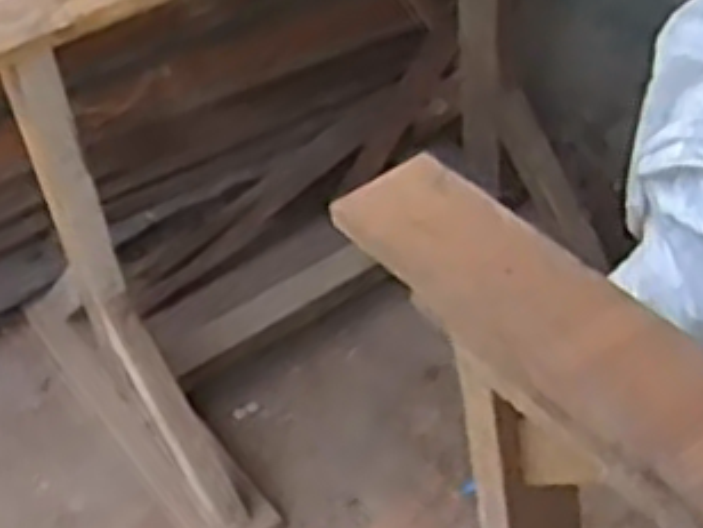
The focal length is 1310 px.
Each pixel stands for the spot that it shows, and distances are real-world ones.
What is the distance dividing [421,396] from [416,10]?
0.652m

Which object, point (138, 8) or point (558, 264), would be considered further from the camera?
point (138, 8)

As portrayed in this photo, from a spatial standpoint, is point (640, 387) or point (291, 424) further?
point (291, 424)

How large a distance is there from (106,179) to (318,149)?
0.347m

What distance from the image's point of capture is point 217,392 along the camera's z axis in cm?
212.5

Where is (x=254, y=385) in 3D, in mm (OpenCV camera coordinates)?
(-152, 192, 2104)

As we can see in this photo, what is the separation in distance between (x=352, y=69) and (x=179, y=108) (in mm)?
288

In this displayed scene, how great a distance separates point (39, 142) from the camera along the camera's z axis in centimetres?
165.1

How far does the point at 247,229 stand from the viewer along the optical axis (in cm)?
225.5

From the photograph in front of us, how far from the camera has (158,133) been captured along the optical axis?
2.150m

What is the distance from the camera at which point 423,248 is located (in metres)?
1.087

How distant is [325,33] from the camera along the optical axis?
213.2 centimetres

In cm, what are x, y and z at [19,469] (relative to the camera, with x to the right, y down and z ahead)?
(-49.6, 30.9, 203.1)

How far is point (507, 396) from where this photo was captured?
1.073 m

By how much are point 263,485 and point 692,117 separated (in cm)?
79.7

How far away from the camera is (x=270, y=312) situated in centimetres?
229.9

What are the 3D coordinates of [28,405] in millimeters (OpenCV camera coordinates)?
(-501, 221, 2108)

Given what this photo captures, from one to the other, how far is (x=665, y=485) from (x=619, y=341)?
4.71 inches

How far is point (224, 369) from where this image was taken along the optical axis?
7.264 feet

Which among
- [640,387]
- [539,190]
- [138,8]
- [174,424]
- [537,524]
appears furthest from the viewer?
[539,190]

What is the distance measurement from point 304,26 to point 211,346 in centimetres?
56.9

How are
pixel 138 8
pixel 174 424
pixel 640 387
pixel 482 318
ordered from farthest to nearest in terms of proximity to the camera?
pixel 174 424 → pixel 138 8 → pixel 482 318 → pixel 640 387

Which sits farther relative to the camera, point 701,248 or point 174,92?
point 174,92
